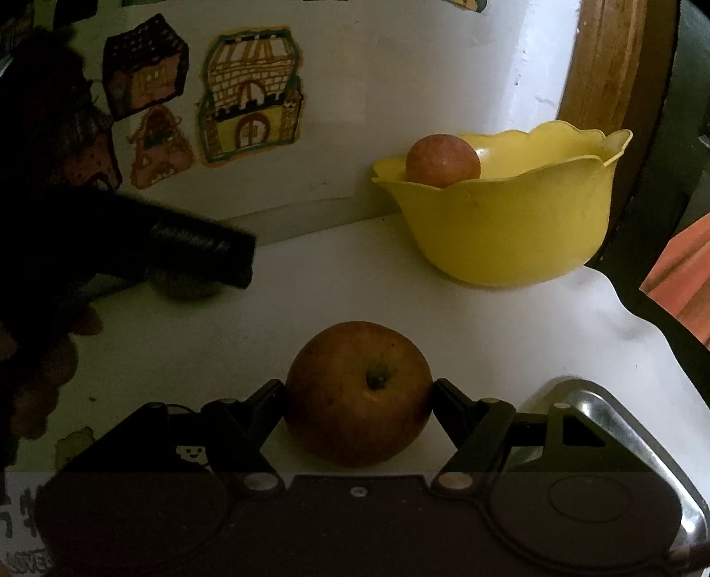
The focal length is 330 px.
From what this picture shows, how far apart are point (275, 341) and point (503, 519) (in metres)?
0.187

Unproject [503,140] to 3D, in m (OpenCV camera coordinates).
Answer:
(0.154, -0.175, 0.295)

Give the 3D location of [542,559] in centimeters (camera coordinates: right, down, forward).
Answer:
(2.7, 3.7, 3.2)

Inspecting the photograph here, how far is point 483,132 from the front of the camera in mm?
339

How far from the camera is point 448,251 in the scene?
8.80 inches

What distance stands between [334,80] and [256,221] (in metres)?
0.136

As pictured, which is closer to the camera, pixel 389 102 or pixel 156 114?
pixel 156 114

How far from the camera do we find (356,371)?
0.116 m

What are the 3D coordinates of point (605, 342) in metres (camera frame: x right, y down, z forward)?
(0.221, 0.032, 0.236)

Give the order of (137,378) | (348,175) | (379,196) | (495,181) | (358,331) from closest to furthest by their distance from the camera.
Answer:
(358,331) < (495,181) < (137,378) < (348,175) < (379,196)

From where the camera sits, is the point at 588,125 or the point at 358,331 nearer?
the point at 358,331

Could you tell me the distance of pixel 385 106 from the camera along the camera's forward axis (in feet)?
0.847

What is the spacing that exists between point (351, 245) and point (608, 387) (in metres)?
0.253

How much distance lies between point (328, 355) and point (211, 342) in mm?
123

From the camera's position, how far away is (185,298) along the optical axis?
0.730 ft

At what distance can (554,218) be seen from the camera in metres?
0.168

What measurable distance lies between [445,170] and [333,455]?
228 millimetres

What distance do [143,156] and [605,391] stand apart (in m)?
0.365

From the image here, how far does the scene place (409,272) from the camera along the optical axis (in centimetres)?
27.4

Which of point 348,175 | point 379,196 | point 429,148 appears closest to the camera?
point 429,148

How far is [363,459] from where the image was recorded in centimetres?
11.5

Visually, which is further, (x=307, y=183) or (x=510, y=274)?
(x=307, y=183)

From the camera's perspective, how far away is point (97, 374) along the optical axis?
0.172 meters
